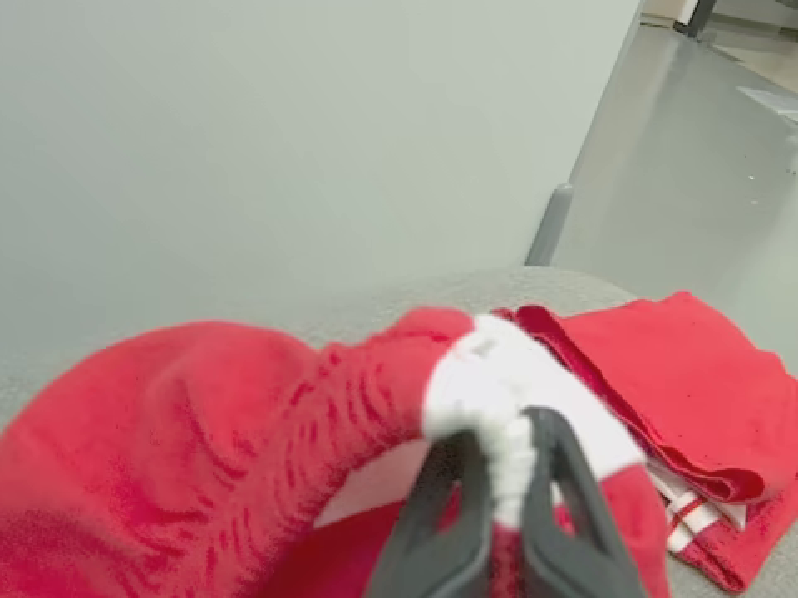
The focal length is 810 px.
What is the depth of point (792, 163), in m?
2.74
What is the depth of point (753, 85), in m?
3.60
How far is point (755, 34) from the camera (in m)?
4.44
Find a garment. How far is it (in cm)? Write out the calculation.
Position in the image: (740, 434)
Edges: (581, 314), (793, 520)
Apparent size = sqrt((793 - 581)**2 + (520 - 314)**2) = 296 px
Real size ~ 15.0 cm
Depth = focal length * real size / apparent size = 810 * 15.0 / 296 = 41.0 cm
